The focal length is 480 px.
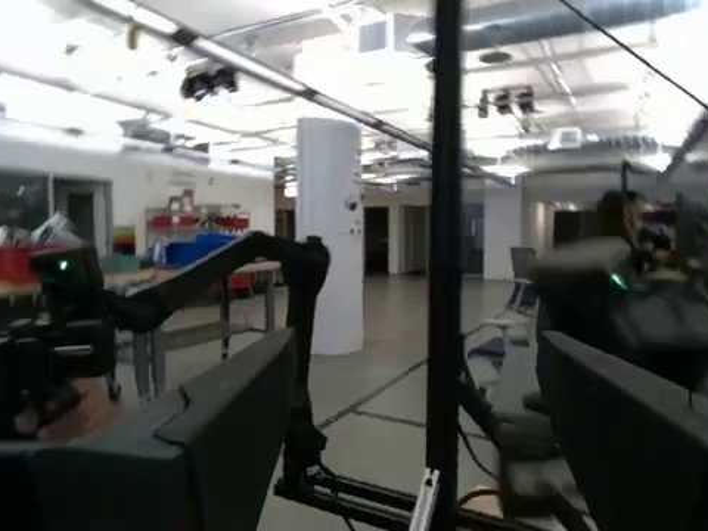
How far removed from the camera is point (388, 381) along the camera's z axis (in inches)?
154.44

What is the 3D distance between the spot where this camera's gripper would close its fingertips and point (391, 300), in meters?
5.48

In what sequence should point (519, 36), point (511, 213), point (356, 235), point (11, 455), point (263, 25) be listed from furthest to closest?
point (511, 213) > point (356, 235) > point (263, 25) > point (519, 36) > point (11, 455)

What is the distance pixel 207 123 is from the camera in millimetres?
5486

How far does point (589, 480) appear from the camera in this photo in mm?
83

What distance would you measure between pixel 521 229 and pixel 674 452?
552.8 cm

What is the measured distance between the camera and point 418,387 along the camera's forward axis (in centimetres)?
373.2

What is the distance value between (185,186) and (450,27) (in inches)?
210.33

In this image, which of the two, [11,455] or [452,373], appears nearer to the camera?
[11,455]

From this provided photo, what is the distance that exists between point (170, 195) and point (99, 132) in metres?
0.96

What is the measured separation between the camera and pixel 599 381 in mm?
79

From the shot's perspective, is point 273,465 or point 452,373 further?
point 452,373

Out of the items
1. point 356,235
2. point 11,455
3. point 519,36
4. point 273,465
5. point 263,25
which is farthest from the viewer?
point 356,235

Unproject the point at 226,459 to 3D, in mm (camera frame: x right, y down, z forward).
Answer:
(-18, 28, 70)

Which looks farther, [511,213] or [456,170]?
[511,213]

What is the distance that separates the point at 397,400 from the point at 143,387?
1.77 metres

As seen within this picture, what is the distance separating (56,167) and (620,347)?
5.92 m

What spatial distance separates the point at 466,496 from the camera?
2.405 feet

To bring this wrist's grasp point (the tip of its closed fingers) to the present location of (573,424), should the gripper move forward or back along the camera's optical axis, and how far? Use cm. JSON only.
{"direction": "back", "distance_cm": 2.1}

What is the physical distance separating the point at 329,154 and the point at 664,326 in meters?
4.48

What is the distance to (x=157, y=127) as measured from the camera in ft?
17.78

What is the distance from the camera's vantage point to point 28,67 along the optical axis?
4.67 meters

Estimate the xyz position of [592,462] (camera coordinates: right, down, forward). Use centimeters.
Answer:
(4.2, 3.5, 8.2)

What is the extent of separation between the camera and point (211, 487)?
6.5 centimetres

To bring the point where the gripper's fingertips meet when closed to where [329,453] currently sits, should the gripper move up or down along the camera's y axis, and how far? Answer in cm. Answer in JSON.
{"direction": "down", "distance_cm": 105.1}

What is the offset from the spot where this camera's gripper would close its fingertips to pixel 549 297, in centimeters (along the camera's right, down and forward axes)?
(12.3, 0.3, 22.4)

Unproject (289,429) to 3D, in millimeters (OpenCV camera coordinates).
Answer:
(-100, 259, 756)
